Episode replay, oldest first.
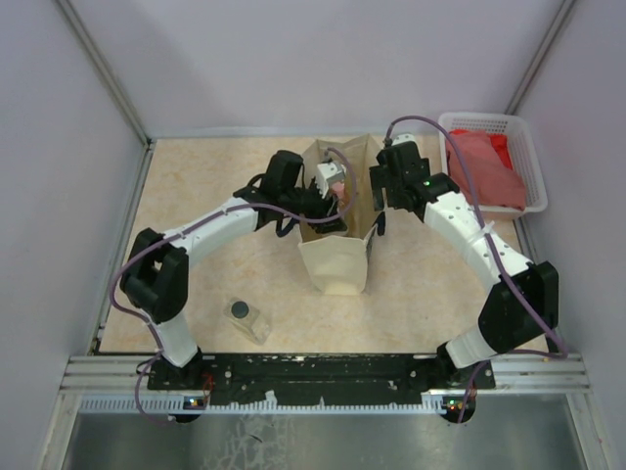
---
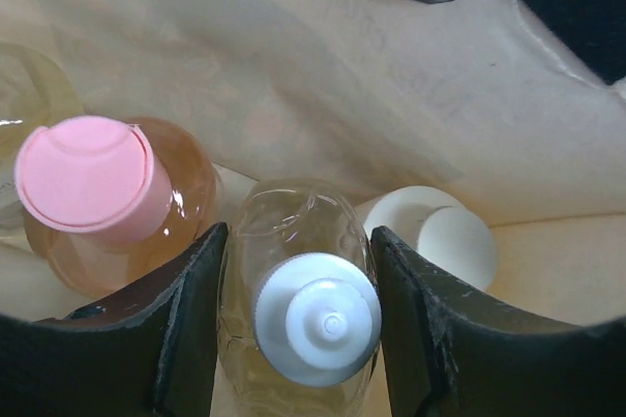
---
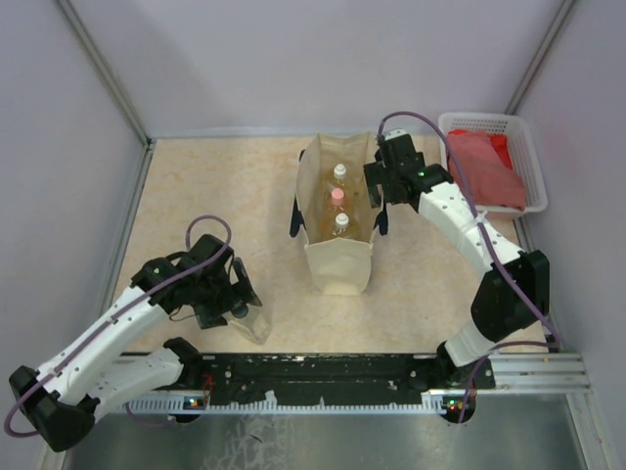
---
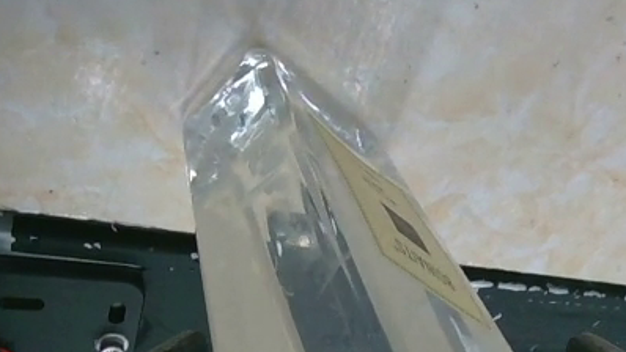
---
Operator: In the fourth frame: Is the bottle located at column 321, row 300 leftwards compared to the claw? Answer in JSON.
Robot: {"value": true}
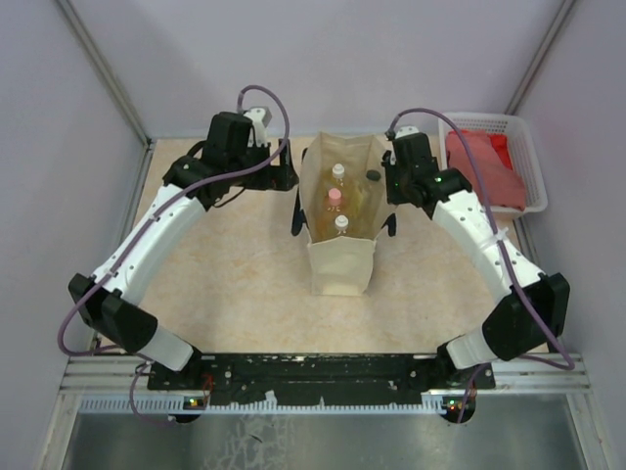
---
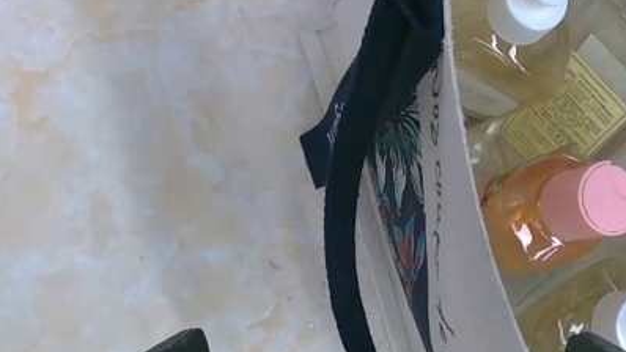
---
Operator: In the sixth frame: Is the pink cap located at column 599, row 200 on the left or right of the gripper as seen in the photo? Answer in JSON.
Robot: {"value": "right"}
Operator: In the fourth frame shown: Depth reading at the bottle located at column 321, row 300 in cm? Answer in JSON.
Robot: {"value_cm": 13.1}
